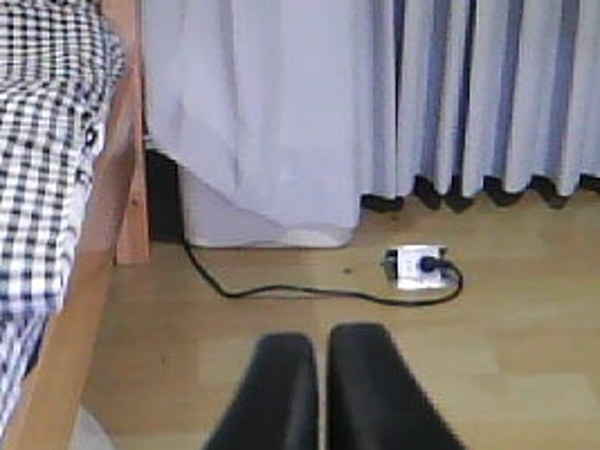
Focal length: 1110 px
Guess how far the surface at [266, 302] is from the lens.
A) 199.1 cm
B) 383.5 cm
A)
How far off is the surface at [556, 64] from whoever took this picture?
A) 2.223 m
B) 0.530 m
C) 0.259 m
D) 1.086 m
A)
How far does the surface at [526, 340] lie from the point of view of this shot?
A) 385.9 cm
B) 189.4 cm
B)
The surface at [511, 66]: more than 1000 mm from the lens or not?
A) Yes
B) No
A)
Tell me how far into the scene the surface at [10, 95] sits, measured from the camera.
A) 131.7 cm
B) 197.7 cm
A)
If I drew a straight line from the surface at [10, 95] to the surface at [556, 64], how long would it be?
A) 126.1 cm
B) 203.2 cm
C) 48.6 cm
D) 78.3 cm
A)
